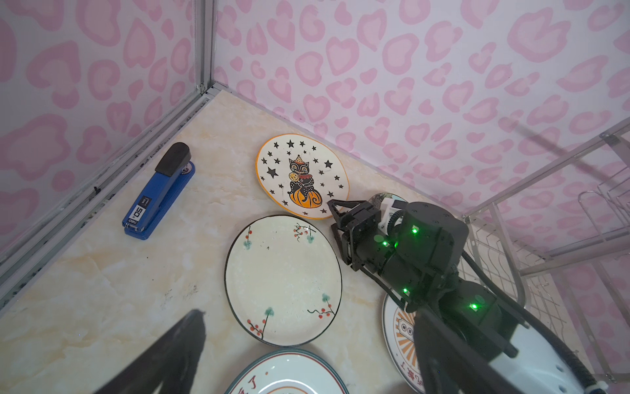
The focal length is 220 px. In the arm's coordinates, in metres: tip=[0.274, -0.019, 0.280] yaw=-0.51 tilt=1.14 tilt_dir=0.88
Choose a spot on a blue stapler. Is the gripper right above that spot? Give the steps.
Blue stapler: at (174, 174)
Going straight down, the gripper lands at: (228, 358)
Offset right in the image ≈ -0.133 m
Offset up in the image ≈ 0.223 m
Image right, in the arm's axes = (cos(yaw), sin(yaw)) = (cos(-0.51), sin(-0.51)) = (0.873, -0.488)
Image up, in the arm's axes = (-sin(yaw), cos(yaw)) = (0.488, 0.873)
Move = offset right × image right + offset up × image up = -0.133 × (0.873, -0.488) + 0.223 × (0.488, 0.873) = (-0.007, 0.260) m
New position = tip + move = (0.274, -0.019) + (-0.007, 0.260) = (0.267, 0.241) m
Distance to move = √((-0.007)² + 0.260²) = 0.260 m
Lined up (within 0.02 m)? 0.260 ≥ 0.02, so no
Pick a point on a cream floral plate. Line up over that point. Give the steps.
Cream floral plate: at (283, 271)
Going straight down, the gripper lands at: (228, 358)
Offset right in the image ≈ 0.068 m
Offset up in the image ≈ 0.116 m
Image right, in the arm's axes = (cos(yaw), sin(yaw)) = (cos(-0.51), sin(-0.51)) = (0.873, -0.488)
Image up, in the arm's axes = (-sin(yaw), cos(yaw)) = (0.488, 0.873)
Move = offset right × image right + offset up × image up = 0.068 × (0.873, -0.488) + 0.116 × (0.488, 0.873) = (0.116, 0.068) m
New position = tip + move = (0.274, -0.019) + (0.116, 0.068) = (0.390, 0.049) m
Distance to move = √(0.116² + 0.068²) = 0.134 m
Lined up to begin with (within 0.02 m)? 0.134 ≥ 0.02, so no
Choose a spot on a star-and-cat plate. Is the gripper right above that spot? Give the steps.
Star-and-cat plate: at (300, 173)
Going straight down, the gripper lands at: (228, 358)
Offset right in the image ≈ 0.094 m
Offset up in the image ≈ 0.328 m
Image right, in the arm's axes = (cos(yaw), sin(yaw)) = (cos(-0.51), sin(-0.51)) = (0.873, -0.488)
Image up, in the arm's axes = (-sin(yaw), cos(yaw)) = (0.488, 0.873)
Move = offset right × image right + offset up × image up = 0.094 × (0.873, -0.488) + 0.328 × (0.488, 0.873) = (0.242, 0.240) m
New position = tip + move = (0.274, -0.019) + (0.242, 0.240) = (0.516, 0.221) m
Distance to move = √(0.242² + 0.240²) = 0.341 m
Lined up (within 0.02 m)? 0.341 ≥ 0.02, so no
